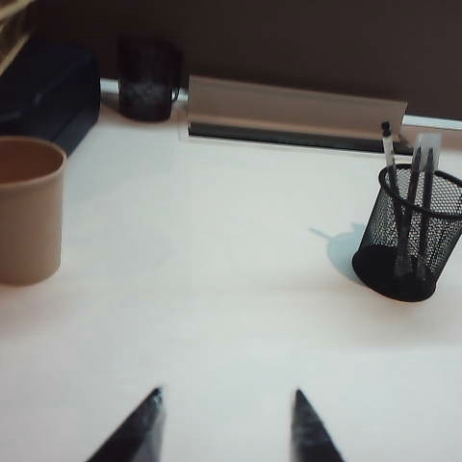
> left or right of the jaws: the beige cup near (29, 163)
From what I can see, left.
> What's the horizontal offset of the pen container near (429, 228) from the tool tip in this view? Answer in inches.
That's 5.4in to the right.
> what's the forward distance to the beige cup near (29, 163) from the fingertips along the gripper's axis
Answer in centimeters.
About 25.8cm, forward only.
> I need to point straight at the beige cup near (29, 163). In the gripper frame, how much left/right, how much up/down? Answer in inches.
Move the gripper 7.1in to the left and 1.5in down.
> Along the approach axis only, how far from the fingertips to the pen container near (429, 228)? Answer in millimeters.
The pen container near (429, 228) is 252mm ahead.
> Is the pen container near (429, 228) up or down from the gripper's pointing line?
It's down.
